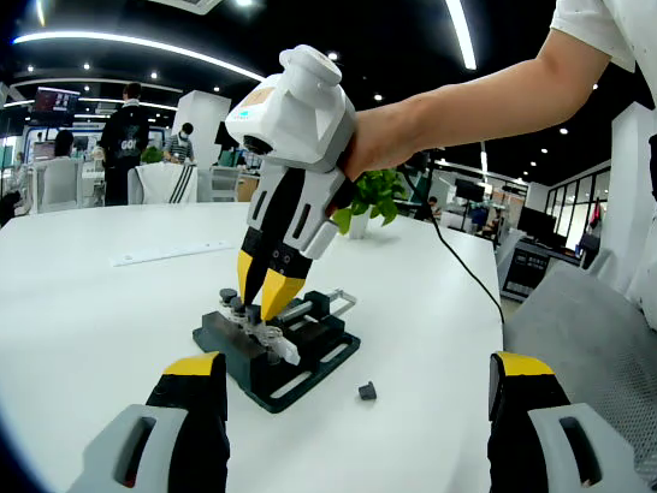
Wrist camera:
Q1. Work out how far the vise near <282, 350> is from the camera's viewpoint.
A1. 20.7cm

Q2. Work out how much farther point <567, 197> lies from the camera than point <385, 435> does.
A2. 371.4cm

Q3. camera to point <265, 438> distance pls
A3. 14.9cm

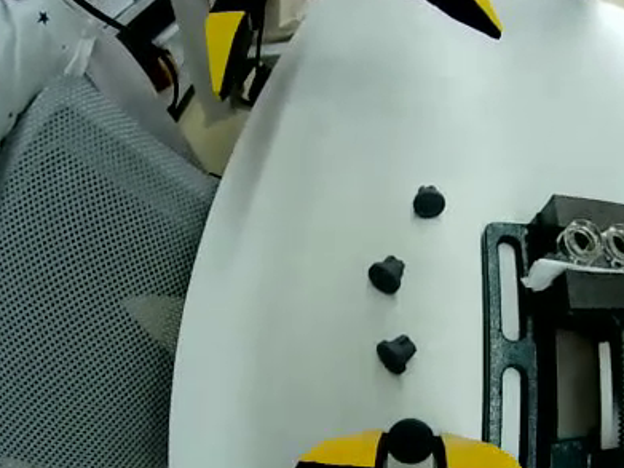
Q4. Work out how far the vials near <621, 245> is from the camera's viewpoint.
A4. 10.9cm

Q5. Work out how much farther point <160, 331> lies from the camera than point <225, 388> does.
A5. 4.1cm

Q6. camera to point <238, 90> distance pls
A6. 90.6cm

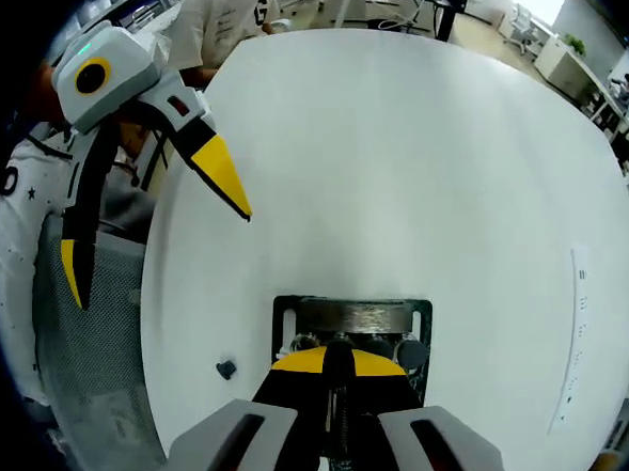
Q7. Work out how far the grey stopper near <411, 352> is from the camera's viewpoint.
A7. 11.4cm

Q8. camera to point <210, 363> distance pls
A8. 18.5cm

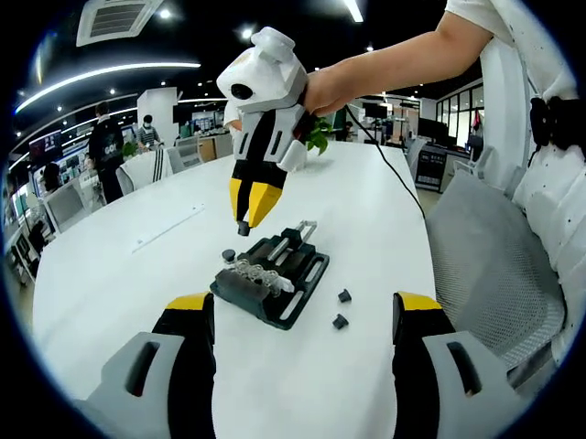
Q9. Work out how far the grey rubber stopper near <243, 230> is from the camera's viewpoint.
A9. 20.2cm

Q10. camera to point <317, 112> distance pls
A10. 21.5cm

